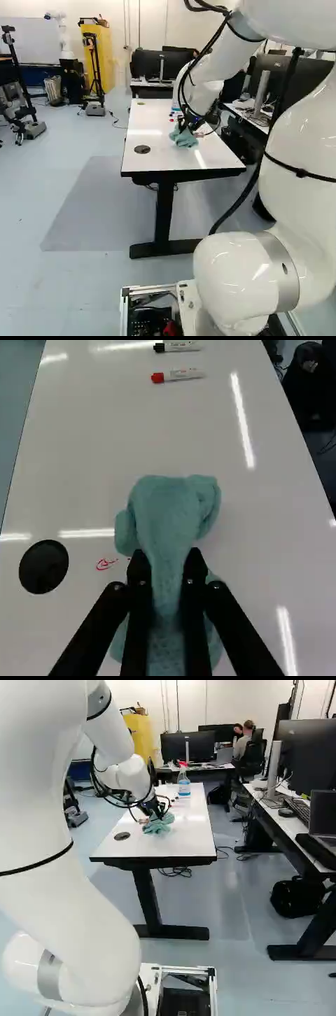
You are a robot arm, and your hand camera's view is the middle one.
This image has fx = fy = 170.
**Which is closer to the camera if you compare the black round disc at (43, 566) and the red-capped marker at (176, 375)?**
black round disc

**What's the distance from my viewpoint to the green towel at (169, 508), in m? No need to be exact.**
0.13

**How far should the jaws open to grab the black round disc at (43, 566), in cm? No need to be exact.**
9

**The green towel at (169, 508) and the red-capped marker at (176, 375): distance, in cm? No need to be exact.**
40

